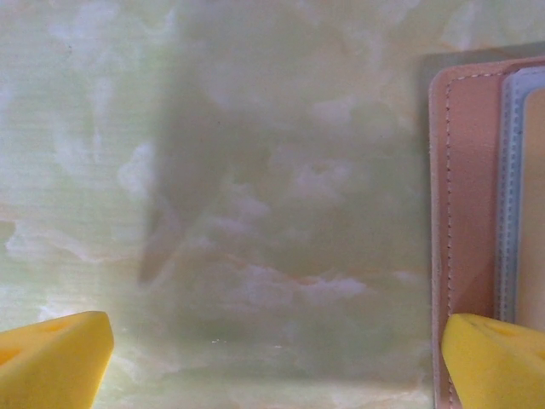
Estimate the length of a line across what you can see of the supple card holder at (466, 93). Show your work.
Real span ≈ 8.1 cm
Edges: (432, 353), (489, 63)
Apparent span = √((489 - 432)² + (353 - 63)²) = 296 px
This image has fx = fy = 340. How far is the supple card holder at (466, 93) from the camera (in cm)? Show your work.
Depth = focal length · real span / apparent span = 340 · 8.1 / 296 = 9.3 cm
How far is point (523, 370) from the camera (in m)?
0.06
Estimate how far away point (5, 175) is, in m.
0.10
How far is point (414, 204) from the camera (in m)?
0.09
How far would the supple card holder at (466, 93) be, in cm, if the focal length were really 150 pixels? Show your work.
Depth = focal length · real span / apparent span = 150 · 8.1 / 296 = 4.1 cm
